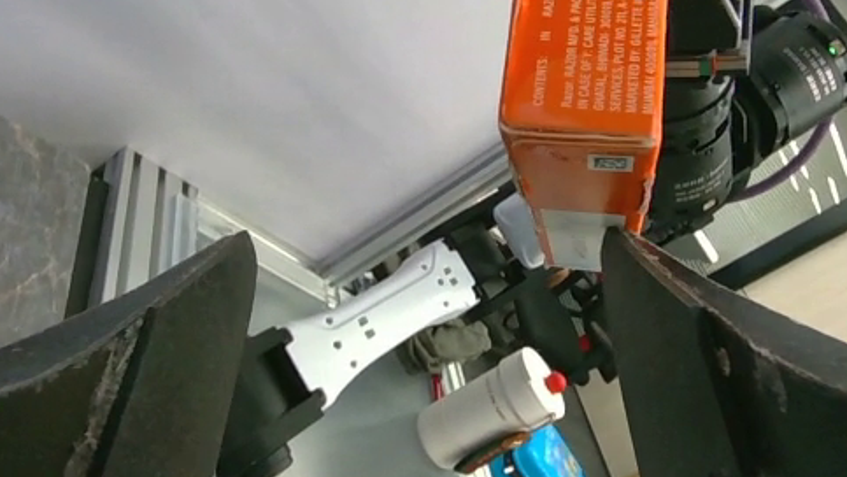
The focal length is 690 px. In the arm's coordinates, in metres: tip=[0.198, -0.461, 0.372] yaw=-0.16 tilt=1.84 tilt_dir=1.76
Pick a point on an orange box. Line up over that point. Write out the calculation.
Orange box: at (586, 55)
Where the gripper would land: below the image
Error right in the image ≈ -0.023 m
Error up in the image ≈ -0.026 m (measured parallel to the ground, though from here the point appears above the landing spot)
Image right, in the arm's axes = (cos(yaw), sin(yaw)) = (cos(-0.16), sin(-0.16)) = (0.987, -0.159)
Image up, in the arm's axes = (-sin(yaw), cos(yaw)) = (0.159, 0.987)
Move = error right * image right + error up * image up = -0.023 * (0.987, -0.159) + (-0.026) * (0.159, 0.987) = (-0.027, -0.022) m
New position = tip + move = (0.198, -0.461) + (-0.027, -0.022) = (0.171, -0.483) m
Distance to move = sqrt((-0.027)^2 + (-0.022)^2) = 0.035 m
Lined up before moving (within 0.02 m)? 0.035 >= 0.02, so no
